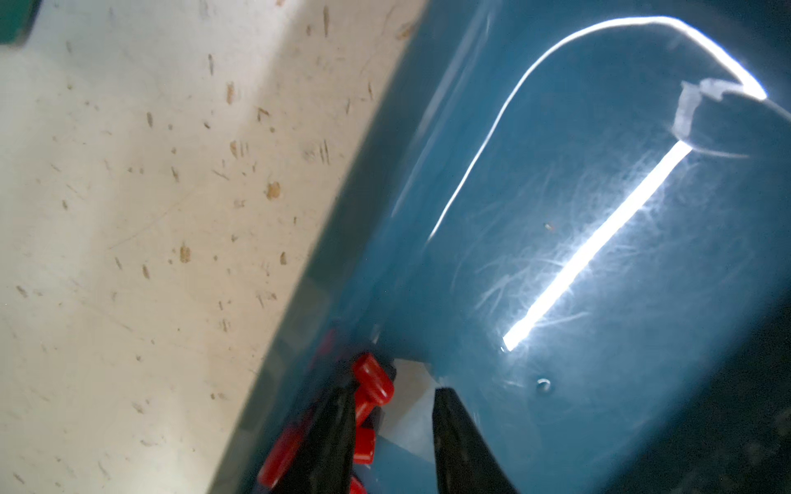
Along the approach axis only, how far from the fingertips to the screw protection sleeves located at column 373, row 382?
0.3 inches more.
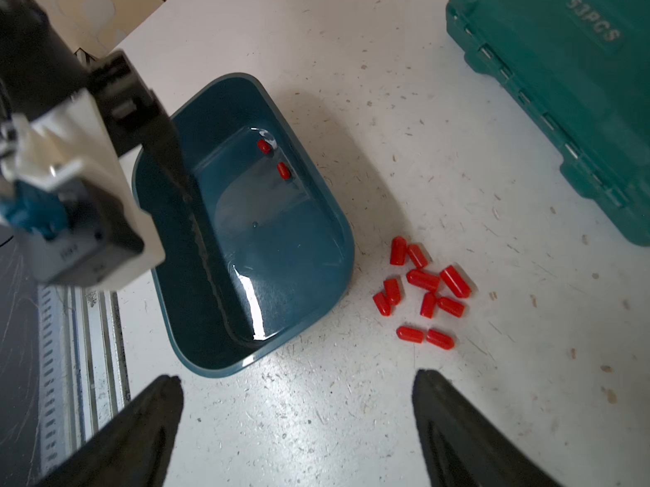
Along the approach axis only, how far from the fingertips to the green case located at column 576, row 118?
5.2 inches more.
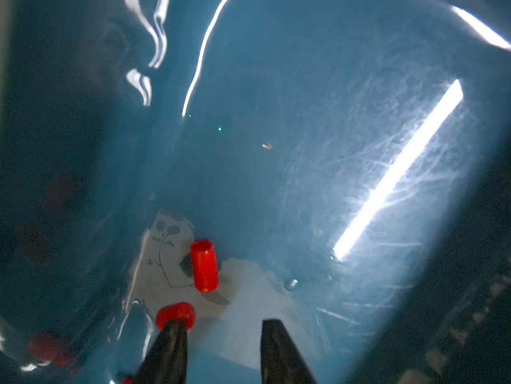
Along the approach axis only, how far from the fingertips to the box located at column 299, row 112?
1.4 inches more.
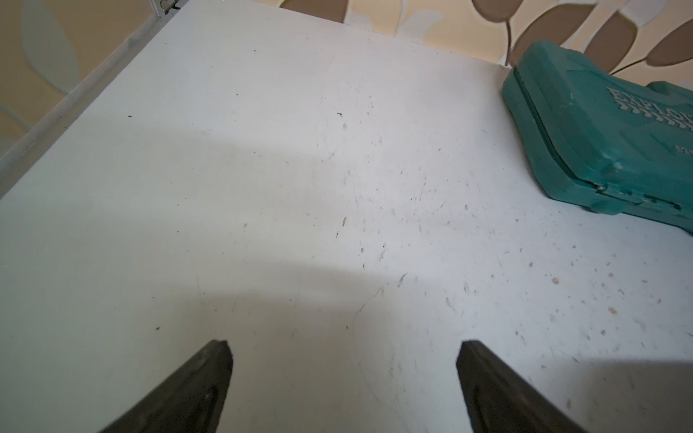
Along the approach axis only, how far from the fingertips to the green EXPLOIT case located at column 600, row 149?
5.0 inches more.
